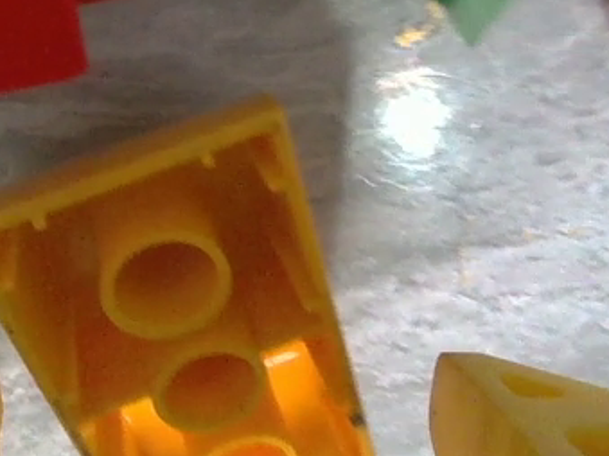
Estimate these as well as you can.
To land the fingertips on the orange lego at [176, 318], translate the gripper 0.4 centimeters to the left, 2.2 centimeters up and 1.1 centimeters back.
